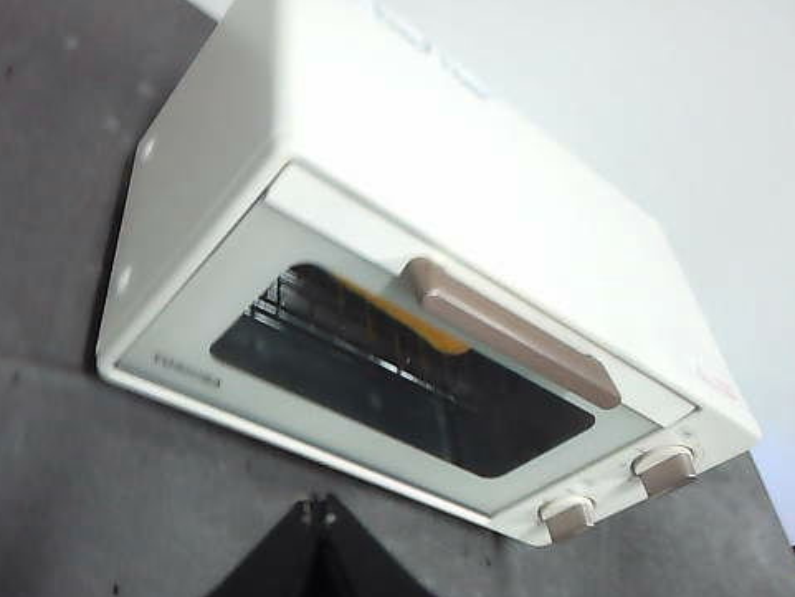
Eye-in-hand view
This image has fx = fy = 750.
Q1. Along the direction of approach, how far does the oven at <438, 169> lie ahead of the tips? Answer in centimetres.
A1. 26.8 centimetres.

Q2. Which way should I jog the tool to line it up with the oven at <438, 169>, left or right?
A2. That's right.

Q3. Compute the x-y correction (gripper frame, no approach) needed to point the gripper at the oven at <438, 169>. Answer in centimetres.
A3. You'd move 5.7 centimetres right and 3.4 centimetres up.

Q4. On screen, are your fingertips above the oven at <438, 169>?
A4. No.

